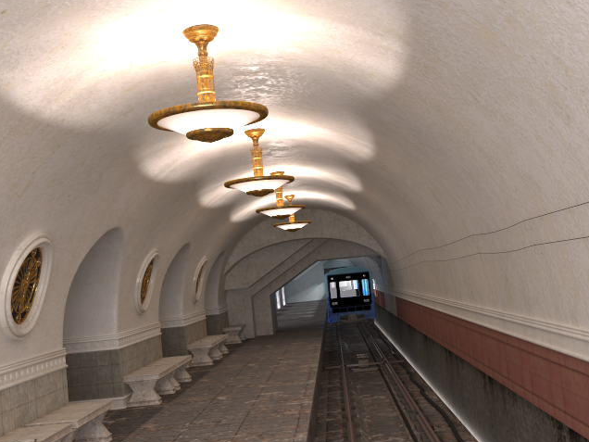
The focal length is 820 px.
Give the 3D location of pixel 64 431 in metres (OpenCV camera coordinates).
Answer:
(-2.46, 2.25, 8.74)

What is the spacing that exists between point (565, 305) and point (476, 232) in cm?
298

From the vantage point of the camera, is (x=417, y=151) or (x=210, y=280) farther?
(x=210, y=280)

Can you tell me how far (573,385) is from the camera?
705 cm

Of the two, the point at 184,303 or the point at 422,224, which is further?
the point at 184,303

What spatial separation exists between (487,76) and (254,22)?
2.09 m

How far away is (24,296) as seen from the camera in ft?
30.4

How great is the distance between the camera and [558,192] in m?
6.12

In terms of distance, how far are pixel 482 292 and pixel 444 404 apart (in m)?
6.39

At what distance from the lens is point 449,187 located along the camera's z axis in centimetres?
983

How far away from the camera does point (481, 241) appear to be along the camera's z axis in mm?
9871

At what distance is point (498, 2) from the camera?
458 centimetres

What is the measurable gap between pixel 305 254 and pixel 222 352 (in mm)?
6272

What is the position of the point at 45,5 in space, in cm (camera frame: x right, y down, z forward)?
(-169, -146, 559)

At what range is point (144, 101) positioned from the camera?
862cm

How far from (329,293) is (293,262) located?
997 centimetres

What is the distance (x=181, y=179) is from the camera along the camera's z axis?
13.2 meters

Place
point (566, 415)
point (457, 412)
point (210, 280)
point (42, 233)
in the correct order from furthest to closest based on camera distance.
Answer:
point (210, 280)
point (457, 412)
point (42, 233)
point (566, 415)

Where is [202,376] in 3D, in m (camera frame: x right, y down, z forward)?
(-1.92, 3.25, 17.09)

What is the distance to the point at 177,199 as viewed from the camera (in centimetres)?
1433

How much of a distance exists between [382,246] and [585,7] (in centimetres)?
2151

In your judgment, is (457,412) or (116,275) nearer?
(116,275)

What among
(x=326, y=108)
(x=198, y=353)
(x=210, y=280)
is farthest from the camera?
(x=210, y=280)
